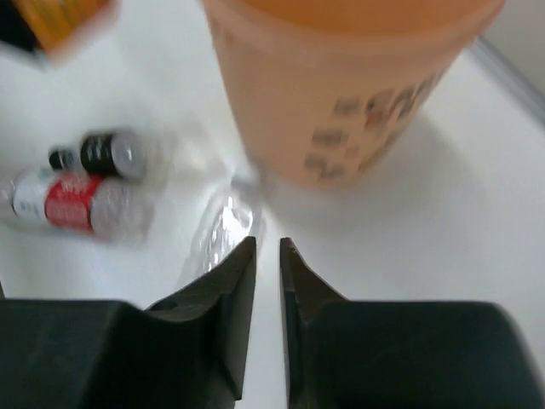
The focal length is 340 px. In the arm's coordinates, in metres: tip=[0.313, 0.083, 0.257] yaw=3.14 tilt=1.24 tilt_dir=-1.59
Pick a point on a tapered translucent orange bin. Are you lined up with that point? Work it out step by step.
Tapered translucent orange bin: pixel (328, 78)
Spot straight below the gripper: (269, 297)
Offset right in the picture ≈ 0.037 m
Offset up in the picture ≈ 0.113 m
Picture right, in the arm's axes = (cos(yaw), sin(yaw)) = (cos(3.14), sin(3.14)) = (-1.000, 0.002)
Picture up, in the arm's axes = (-sin(yaw), cos(yaw)) = (-0.002, -1.000)
Move = offset right × picture right + offset up × picture up = 0.037 × (-1.000, 0.002) + 0.113 × (-0.002, -1.000) = (-0.037, -0.113) m
Goal = tip + move = (0.313, 0.083) + (-0.037, -0.113) = (0.276, -0.030) m
Length of the move = √((-0.037)² + (-0.113)²) = 0.119 m
Lined up (within 0.02 m)? 0.119 ≥ 0.02, so no
